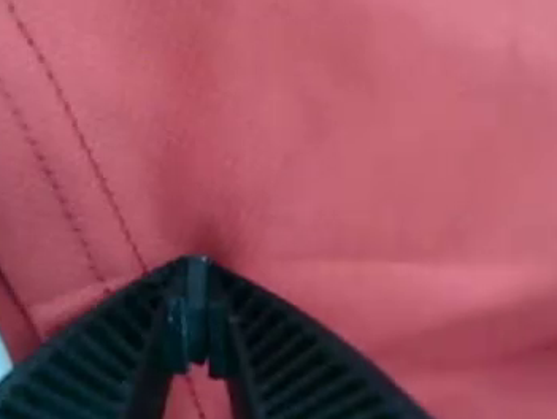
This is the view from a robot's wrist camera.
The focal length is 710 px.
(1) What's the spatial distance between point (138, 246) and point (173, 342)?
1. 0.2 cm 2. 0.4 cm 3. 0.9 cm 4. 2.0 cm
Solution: 4
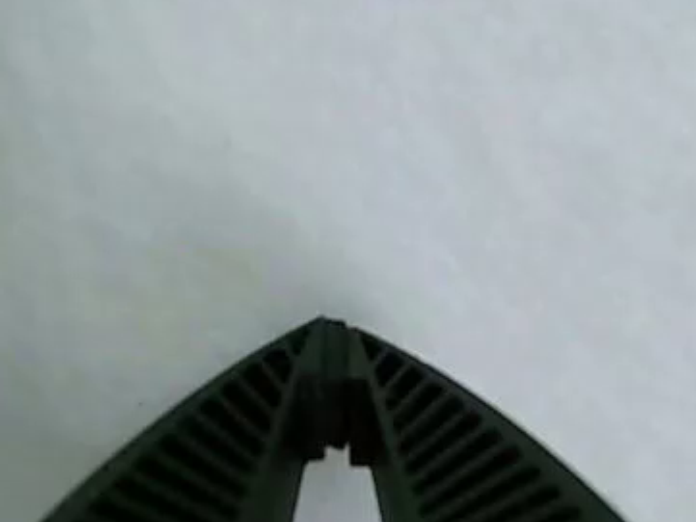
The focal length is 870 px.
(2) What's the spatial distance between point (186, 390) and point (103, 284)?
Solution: 2.0 cm
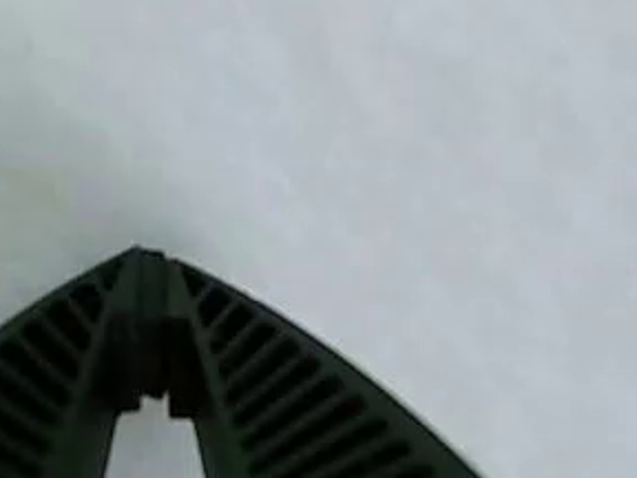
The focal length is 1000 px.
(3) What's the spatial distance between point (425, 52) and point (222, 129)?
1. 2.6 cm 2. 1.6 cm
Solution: 1
